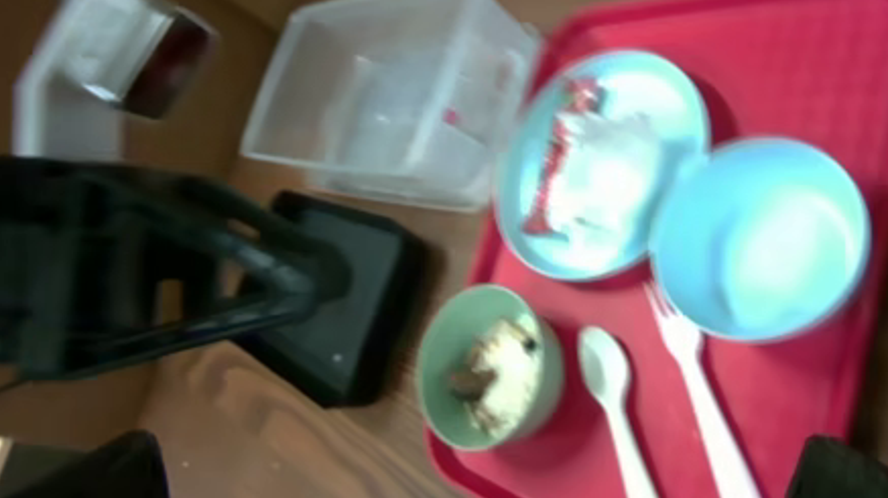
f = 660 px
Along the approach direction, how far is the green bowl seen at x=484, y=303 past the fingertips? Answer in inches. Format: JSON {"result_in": 14.7}
